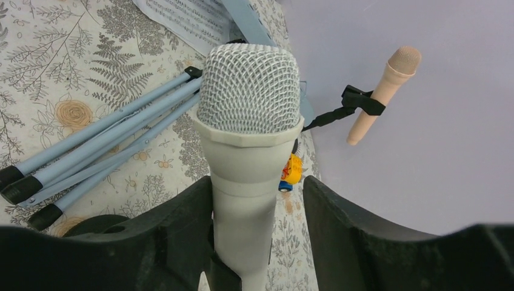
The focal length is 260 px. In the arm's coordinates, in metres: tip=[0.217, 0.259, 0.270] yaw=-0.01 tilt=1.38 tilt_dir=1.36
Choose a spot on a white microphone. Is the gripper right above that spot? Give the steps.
White microphone: at (248, 119)
Going straight down, the gripper lands at: (103, 225)
Gap right in the image: about -0.042 m (measured parallel to the ground, though from here the point appears right of the landing spot)
Gap up in the image: about 0.008 m
Image right, in the arm's axes = (cos(yaw), sin(yaw)) = (cos(-0.01), sin(-0.01)) = (1.000, -0.010)
Image up, in the arm's axes = (-sin(yaw), cos(yaw)) = (0.010, 1.000)
Move = gap right * image right + gap up * image up = -0.042 * (1.000, -0.010) + 0.008 * (0.010, 1.000) = (-0.042, 0.008) m
New position = tip + move = (0.217, 0.259) + (-0.042, 0.008) = (0.175, 0.267) m
Distance to move = sqrt((-0.042)^2 + 0.008^2) = 0.043 m
Lined up (within 0.02 m)? 0.043 >= 0.02, so no
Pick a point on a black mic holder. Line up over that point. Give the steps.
Black mic holder: at (356, 100)
Going straight down, the gripper lands at: (103, 225)
Gap right in the image: about 0.328 m
Gap up in the image: about 0.246 m
Image right, in the arm's axes = (cos(yaw), sin(yaw)) = (cos(-0.01), sin(-0.01)) = (1.000, -0.010)
Image up, in the arm's axes = (-sin(yaw), cos(yaw)) = (0.010, 1.000)
Move = gap right * image right + gap up * image up = 0.328 * (1.000, -0.010) + 0.246 * (0.010, 1.000) = (0.330, 0.243) m
New position = tip + move = (0.217, 0.259) + (0.330, 0.243) = (0.547, 0.502) m
Distance to move = sqrt(0.330^2 + 0.243^2) = 0.410 m
Lined up before the move (within 0.02 m)? 0.410 >= 0.02, so no
